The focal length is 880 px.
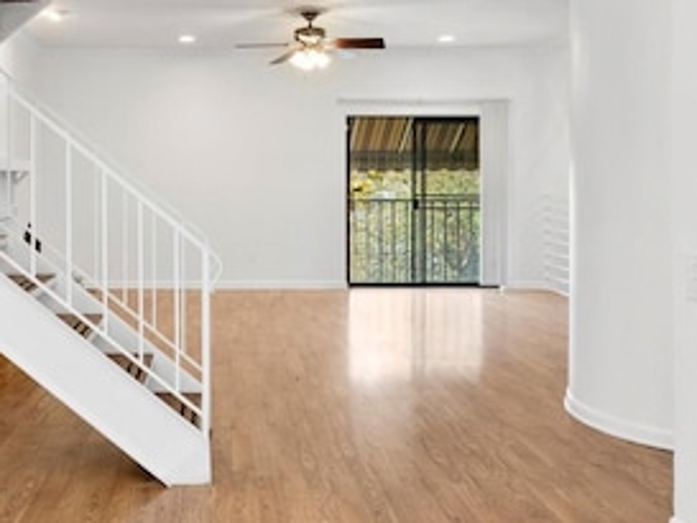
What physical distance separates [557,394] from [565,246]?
4.87m

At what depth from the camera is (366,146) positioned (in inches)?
400

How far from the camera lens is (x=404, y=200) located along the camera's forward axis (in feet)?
33.9

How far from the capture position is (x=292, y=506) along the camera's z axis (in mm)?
3306

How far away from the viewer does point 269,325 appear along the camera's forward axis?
24.3ft

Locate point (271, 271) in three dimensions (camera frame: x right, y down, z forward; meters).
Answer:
(-0.88, 0.10, 9.74)

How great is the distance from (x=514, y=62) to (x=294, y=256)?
3.25 meters

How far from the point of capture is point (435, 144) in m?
10.3

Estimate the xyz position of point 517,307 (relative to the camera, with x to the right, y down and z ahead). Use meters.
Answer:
(1.55, 0.41, 8.66)

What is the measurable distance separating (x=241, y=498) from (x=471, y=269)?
736cm

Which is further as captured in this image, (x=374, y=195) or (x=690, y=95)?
(x=374, y=195)

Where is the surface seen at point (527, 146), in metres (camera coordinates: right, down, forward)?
(1.94, -1.30, 10.09)

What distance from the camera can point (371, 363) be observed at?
5.95 m

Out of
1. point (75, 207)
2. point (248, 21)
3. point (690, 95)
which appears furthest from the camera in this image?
point (75, 207)

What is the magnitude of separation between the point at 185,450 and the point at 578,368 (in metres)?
2.21

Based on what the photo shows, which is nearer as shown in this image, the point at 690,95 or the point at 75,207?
the point at 690,95

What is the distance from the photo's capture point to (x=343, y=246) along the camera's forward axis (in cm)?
981

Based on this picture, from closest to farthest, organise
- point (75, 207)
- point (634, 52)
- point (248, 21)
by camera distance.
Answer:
point (634, 52)
point (248, 21)
point (75, 207)

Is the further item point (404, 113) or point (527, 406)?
point (404, 113)

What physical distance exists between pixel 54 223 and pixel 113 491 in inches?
245

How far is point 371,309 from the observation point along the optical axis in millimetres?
8377

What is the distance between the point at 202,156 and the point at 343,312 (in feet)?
8.43

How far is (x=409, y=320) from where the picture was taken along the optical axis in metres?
7.83
